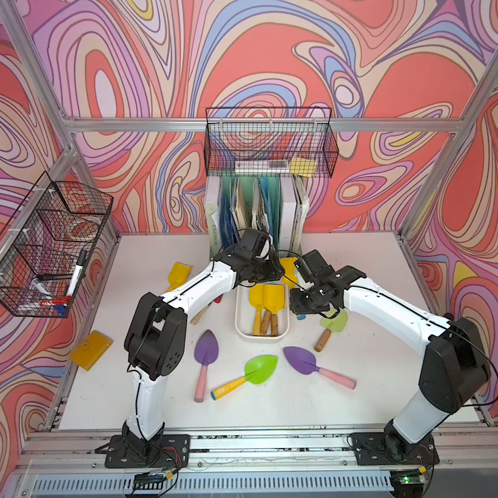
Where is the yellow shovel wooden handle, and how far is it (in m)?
(274, 322), 0.958 m
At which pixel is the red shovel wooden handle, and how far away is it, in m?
(195, 319), 0.944 m
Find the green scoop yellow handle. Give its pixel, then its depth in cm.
(259, 369), 88.0 cm
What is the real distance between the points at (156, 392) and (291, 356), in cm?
44.0
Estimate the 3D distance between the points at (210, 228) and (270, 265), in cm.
27.7
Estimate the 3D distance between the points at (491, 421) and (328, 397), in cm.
45.4
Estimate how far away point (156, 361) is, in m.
0.519
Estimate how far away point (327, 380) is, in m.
0.859
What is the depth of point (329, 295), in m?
0.620
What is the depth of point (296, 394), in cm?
84.4
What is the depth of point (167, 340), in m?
0.512
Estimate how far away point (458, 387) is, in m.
0.453
